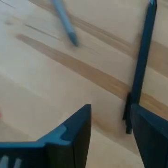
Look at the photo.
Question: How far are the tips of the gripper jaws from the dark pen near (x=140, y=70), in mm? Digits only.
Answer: 72

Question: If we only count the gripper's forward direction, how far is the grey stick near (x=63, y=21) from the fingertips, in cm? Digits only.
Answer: 8.7

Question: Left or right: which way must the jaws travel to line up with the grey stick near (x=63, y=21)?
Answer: left

